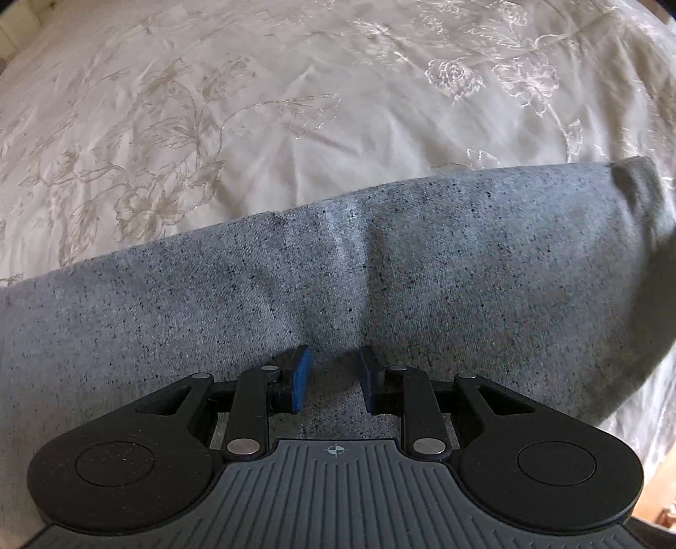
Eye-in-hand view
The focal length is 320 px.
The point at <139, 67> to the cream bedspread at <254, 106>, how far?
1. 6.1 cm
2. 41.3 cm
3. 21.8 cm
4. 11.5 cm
3
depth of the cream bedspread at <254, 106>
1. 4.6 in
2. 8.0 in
2
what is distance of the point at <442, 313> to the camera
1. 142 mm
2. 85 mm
1
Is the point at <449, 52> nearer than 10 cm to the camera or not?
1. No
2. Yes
1
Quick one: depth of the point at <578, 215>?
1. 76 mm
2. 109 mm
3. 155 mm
3
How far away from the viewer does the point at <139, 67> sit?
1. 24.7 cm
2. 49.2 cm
1
